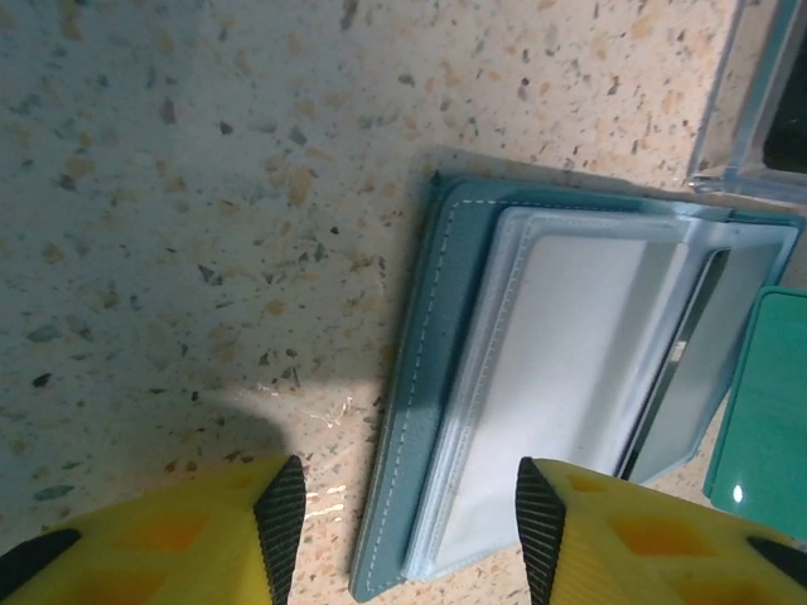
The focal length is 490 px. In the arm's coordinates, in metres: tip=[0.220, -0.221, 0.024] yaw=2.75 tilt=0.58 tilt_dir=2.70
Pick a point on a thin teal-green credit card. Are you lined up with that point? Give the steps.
Thin teal-green credit card: at (763, 403)
Spot straight below the gripper: (385, 451)
Error right in the picture ≈ 0.138 m
Error up in the picture ≈ -0.037 m (as if seen from straight overhead; perspective puts the point's pixel above the landing spot)
Picture right, in the arm's axes = (cos(yaw), sin(yaw)) = (cos(2.75), sin(2.75)) = (-0.924, 0.382)
Picture up, in the arm's axes = (-sin(yaw), cos(yaw)) = (-0.382, -0.924)
Move = error right · picture right + error up · picture up = 0.138 · (-0.924, 0.382) + (-0.037) · (-0.382, -0.924) = (-0.113, 0.087) m
Goal = tip + move = (0.220, -0.221) + (-0.113, 0.087) = (0.107, -0.134) m
Distance to move = √((-0.113)² + 0.087²) = 0.143 m
Lined up (within 0.02 m)? 0.143 ≥ 0.02, so no
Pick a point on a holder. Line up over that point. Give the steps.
Holder: at (555, 378)
Spot straight below the gripper: (385, 451)
Error right in the picture ≈ 0.041 m
Error up in the picture ≈ 0.006 m
Picture right, in the arm's axes = (cos(yaw), sin(yaw)) = (cos(2.75), sin(2.75)) = (-0.924, 0.382)
Picture up, in the arm's axes = (-sin(yaw), cos(yaw)) = (-0.382, -0.924)
Move = error right · picture right + error up · picture up = 0.041 · (-0.924, 0.382) + 0.006 · (-0.382, -0.924) = (-0.040, 0.010) m
Goal = tip + move = (0.220, -0.221) + (-0.040, 0.010) = (0.180, -0.211) m
Distance to move = √((-0.040)² + 0.010²) = 0.041 m
Lined up before the move (within 0.02 m)? 0.041 ≥ 0.02, so no
